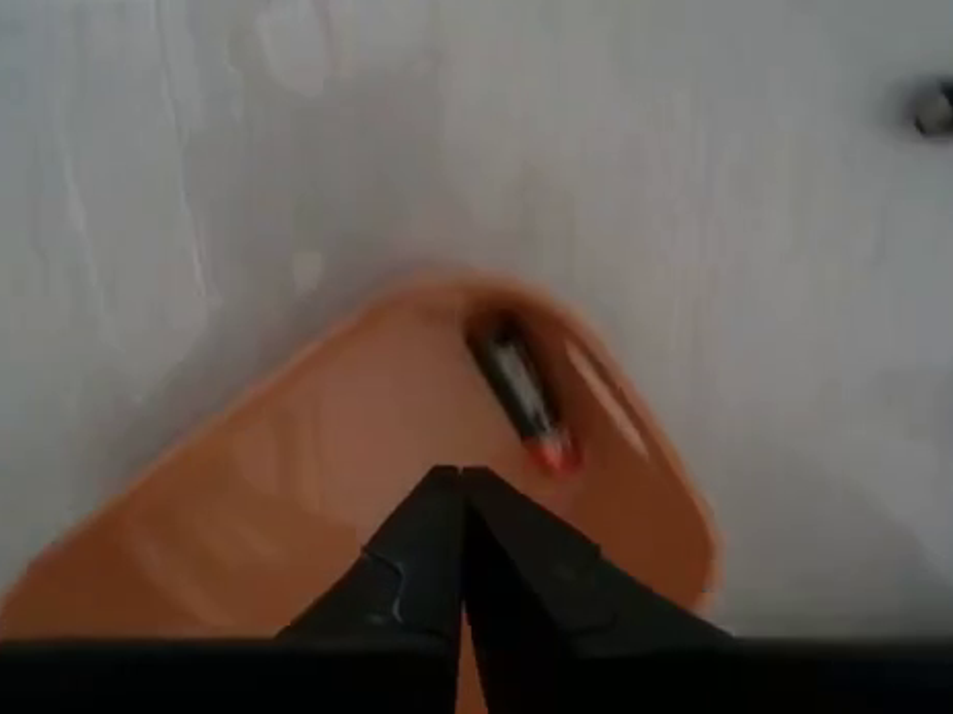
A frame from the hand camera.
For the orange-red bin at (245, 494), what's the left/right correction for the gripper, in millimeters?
Left: 56 millimeters.

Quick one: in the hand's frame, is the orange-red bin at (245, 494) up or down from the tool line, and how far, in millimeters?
Down: 51 millimeters.

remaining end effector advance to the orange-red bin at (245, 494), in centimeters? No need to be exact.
8 centimeters.

